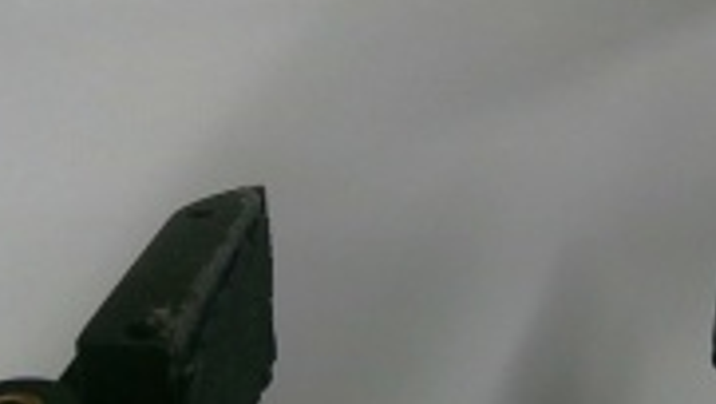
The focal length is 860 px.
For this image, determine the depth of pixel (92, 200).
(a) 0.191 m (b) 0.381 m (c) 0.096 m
(a) 0.191 m
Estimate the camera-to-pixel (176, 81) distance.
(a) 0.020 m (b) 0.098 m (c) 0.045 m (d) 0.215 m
(d) 0.215 m
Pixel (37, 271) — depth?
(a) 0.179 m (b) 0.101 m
(a) 0.179 m
